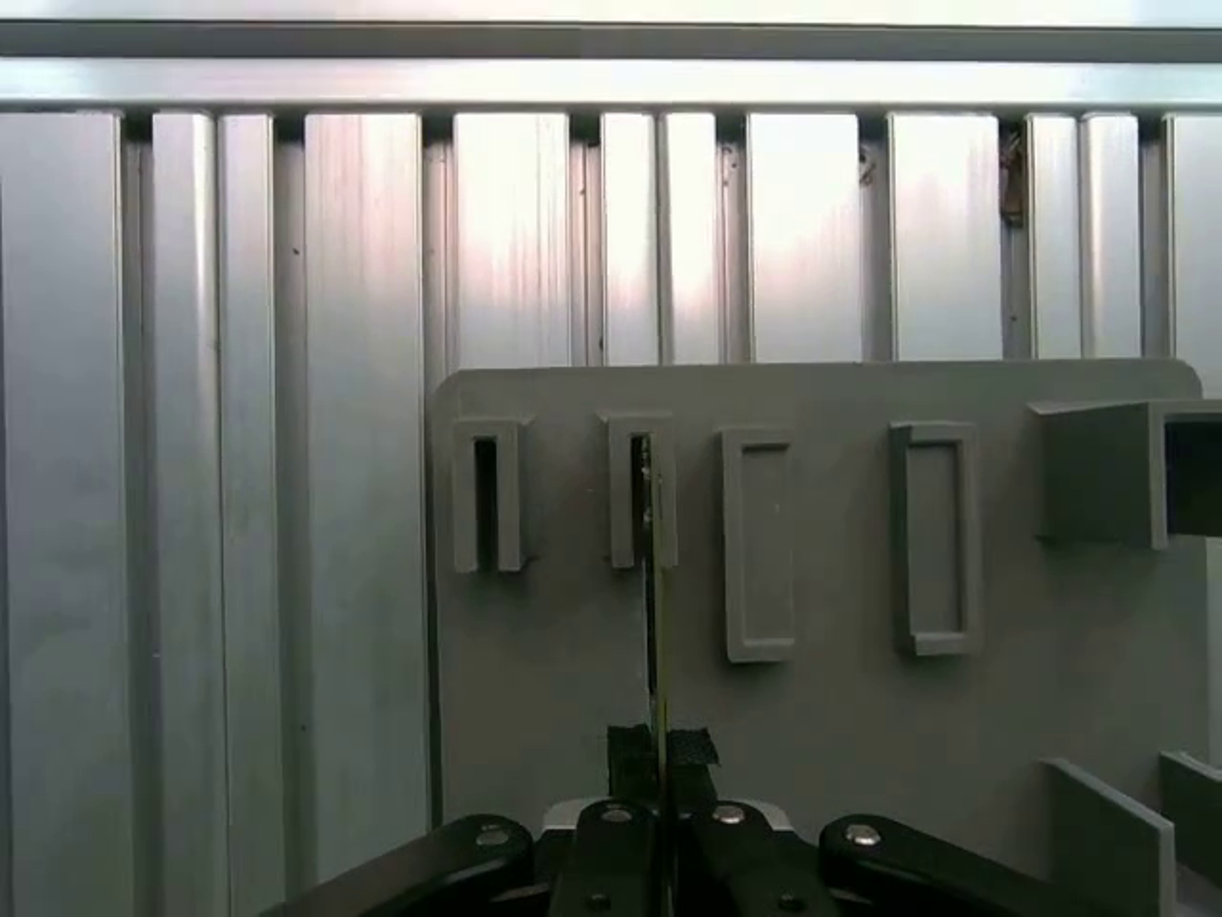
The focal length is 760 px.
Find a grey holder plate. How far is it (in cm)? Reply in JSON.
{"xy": [936, 574], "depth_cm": 18.9}
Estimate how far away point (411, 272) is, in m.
0.202
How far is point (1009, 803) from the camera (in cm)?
19.9
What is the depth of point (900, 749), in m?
0.198
